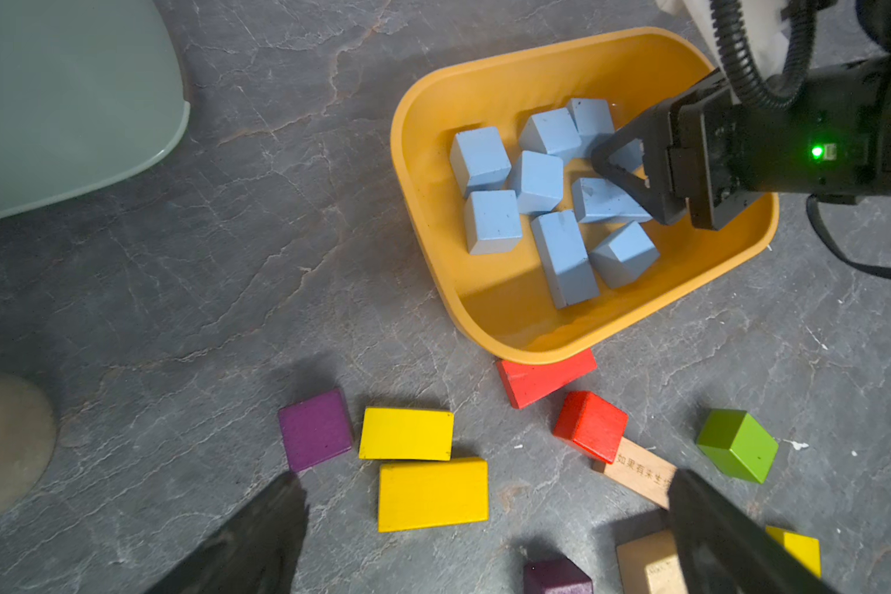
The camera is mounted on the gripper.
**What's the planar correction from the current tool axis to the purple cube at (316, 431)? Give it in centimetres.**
left: 8.3 cm, down: 6.9 cm

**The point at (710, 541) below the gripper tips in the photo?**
yes

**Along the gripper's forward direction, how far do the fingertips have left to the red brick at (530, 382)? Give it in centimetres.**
12.0 cm

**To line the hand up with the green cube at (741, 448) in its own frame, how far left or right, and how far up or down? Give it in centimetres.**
right: 16.3 cm, down: 12.7 cm

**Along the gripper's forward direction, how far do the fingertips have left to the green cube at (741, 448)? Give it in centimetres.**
11.0 cm

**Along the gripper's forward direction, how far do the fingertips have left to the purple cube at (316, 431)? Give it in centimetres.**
7.3 cm

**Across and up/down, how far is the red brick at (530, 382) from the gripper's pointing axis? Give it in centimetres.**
right: 2.7 cm, down: 8.4 cm

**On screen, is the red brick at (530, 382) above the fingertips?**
yes

